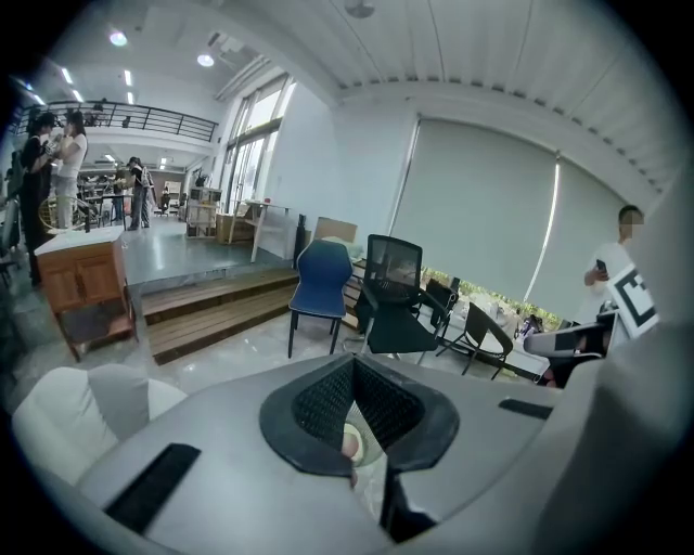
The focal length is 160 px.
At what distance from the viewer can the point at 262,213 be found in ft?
5.572

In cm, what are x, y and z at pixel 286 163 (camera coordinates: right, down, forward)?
(-100.7, -178.5, 221.6)

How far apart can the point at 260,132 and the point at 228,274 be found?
146.95 inches

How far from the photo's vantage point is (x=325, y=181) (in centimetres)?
193.9

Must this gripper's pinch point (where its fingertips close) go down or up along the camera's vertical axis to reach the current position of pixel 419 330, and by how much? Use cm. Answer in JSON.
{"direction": "down", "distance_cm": 32.2}

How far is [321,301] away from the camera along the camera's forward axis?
1132 mm

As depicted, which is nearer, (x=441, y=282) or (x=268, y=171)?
(x=441, y=282)

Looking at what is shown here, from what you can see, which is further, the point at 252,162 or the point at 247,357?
the point at 252,162

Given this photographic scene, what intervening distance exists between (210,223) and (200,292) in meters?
1.915

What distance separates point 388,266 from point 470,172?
1.433 m

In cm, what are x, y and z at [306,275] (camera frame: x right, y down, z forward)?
(-34.1, 0.8, 125.3)

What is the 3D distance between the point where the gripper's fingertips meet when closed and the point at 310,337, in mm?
1339

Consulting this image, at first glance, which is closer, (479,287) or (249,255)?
(479,287)

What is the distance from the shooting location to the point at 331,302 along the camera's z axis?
1145 mm

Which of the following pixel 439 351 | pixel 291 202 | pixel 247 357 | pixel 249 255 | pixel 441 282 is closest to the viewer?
pixel 247 357

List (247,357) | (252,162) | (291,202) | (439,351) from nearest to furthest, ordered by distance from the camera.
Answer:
(247,357) < (439,351) < (291,202) < (252,162)

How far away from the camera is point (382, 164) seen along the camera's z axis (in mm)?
1579

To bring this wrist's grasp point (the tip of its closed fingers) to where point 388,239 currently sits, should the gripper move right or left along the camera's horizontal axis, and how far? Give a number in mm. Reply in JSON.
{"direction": "right", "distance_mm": 279}

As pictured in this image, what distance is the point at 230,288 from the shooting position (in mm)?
1312

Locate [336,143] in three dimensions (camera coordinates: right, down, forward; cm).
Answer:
(-17.2, -169.5, 177.2)

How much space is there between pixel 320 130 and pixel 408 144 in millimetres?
1280

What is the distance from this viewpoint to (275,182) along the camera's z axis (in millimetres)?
2380

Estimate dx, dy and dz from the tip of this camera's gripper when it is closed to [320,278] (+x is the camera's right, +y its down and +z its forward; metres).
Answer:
(-0.239, -0.028, 1.154)

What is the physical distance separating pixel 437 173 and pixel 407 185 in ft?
1.198

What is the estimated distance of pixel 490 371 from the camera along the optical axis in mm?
1241

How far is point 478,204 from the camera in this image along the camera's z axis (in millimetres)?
1361

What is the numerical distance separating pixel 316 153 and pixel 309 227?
1.056 meters
